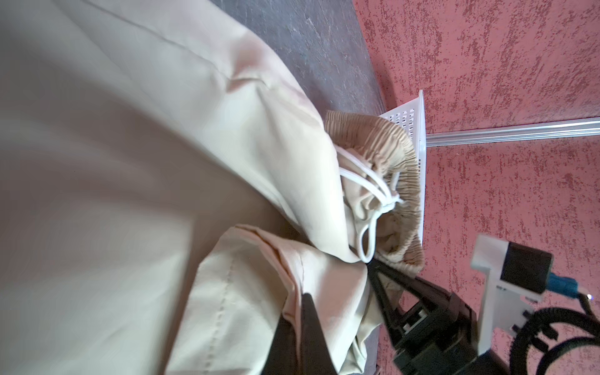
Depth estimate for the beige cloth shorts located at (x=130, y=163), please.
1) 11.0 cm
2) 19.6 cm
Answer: 1
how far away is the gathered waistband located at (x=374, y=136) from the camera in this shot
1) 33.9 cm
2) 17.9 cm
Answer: 2
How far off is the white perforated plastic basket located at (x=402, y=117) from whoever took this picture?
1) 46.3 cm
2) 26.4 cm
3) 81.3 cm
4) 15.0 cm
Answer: 1
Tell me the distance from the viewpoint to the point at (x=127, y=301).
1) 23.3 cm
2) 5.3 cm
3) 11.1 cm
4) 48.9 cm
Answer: 3
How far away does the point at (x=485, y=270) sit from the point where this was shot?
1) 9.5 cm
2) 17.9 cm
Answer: 2
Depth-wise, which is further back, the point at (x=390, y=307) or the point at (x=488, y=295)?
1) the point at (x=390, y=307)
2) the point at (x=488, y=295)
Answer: 1
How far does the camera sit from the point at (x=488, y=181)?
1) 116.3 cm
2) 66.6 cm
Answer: 2
